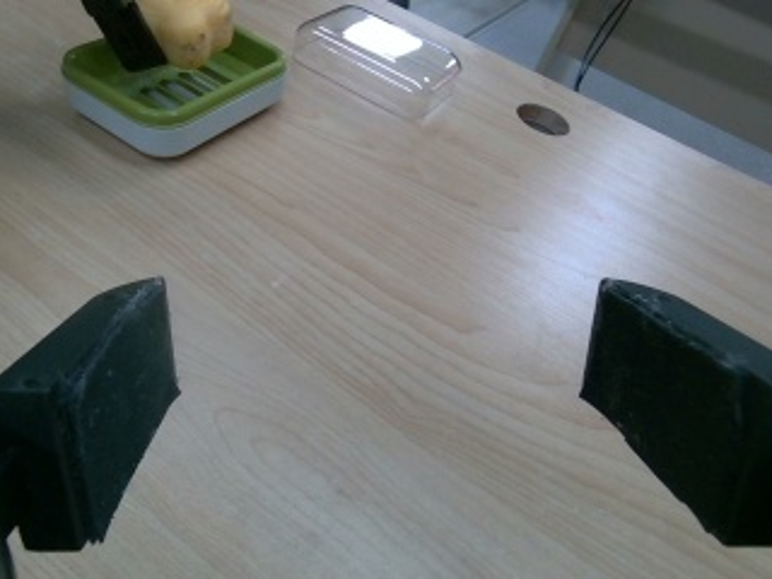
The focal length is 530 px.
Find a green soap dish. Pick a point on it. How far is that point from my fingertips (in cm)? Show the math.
Where the fingertips would meet: pixel (392, 319), depth ≈ 11.2 cm
Green soap dish: pixel (218, 97), depth ≈ 32.1 cm
Forward = object depth − fingertip depth = 32.1 − 11.2 = 20.9 cm
Right of the fingertips ≈ -9.0 cm
Down from the fingertips ≈ -12.4 cm
Distance = √(forward² + right² + down²) = √(20.9² + (-9.0)² + (-12.4)²) = 25.9 cm
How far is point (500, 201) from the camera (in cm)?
36.4
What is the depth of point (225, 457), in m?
0.215
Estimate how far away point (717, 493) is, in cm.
7.2
